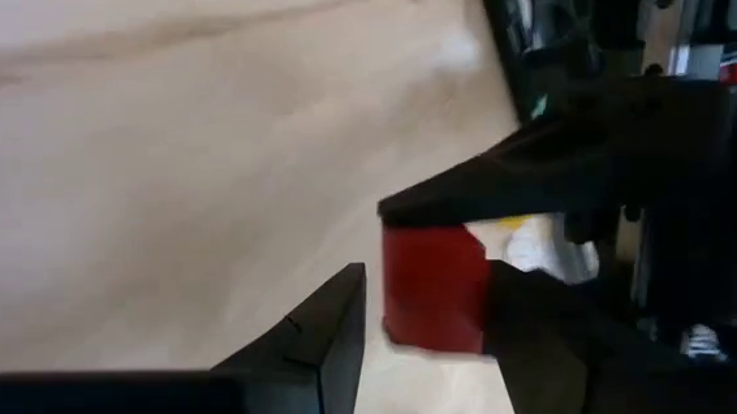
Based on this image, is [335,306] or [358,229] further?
[358,229]

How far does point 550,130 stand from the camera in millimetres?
121

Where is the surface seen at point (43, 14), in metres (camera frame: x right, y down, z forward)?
(-0.110, -0.065, 0.145)

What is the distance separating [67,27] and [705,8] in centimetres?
19.9

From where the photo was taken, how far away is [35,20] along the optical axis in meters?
0.143

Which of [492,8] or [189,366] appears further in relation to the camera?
[492,8]

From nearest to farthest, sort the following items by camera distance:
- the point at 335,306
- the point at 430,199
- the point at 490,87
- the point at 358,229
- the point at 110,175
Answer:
the point at 335,306 < the point at 430,199 < the point at 110,175 < the point at 358,229 < the point at 490,87

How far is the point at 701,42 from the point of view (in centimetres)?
11.1

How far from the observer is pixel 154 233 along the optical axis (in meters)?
0.166

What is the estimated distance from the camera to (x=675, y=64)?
0.374 feet

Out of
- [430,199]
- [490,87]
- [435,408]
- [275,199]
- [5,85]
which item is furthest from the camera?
[490,87]

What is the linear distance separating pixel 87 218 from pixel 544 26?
0.557 metres

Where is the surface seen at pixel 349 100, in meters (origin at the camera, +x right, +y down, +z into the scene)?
(-0.012, -0.067, 0.267)

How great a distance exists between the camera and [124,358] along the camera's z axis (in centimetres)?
15.3

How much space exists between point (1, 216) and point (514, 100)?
0.490 m

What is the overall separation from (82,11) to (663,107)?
0.188 m

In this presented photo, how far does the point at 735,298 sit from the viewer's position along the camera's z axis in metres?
0.114

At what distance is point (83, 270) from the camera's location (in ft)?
0.479

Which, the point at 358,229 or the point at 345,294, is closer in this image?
the point at 345,294

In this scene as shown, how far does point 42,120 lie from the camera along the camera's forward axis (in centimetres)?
14.1

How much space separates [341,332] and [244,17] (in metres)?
0.188

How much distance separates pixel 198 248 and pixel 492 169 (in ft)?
0.423

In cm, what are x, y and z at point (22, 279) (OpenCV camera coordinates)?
(-10.8, 2.3, 13.3)
